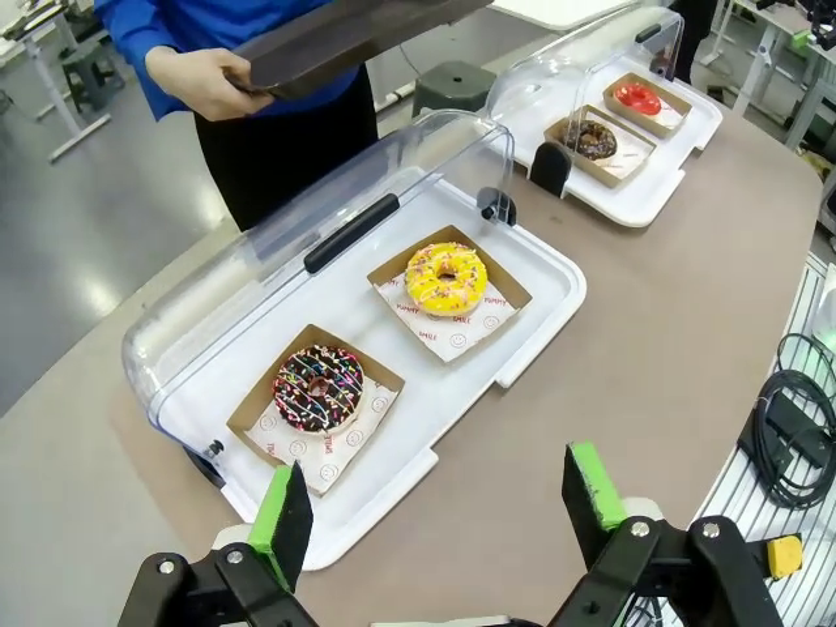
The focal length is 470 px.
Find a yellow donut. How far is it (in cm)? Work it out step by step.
Pixel: (446, 273)
Edges: (406, 279), (486, 279)
Size in the image = 486 - 406 = 80 px
Actual size ≈ 9.0 cm
Distance from the camera = focal length · actual size / size in the image = 470 · 9.0 / 80 = 52.9 cm
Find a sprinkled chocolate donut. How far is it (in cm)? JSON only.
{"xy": [318, 385], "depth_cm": 46.7}
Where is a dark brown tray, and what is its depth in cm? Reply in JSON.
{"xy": [297, 58], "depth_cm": 46.3}
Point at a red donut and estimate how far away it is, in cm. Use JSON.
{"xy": [631, 94], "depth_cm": 71.4}
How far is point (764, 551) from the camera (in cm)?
48.5
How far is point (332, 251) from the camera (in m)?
0.354
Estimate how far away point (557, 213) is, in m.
0.620
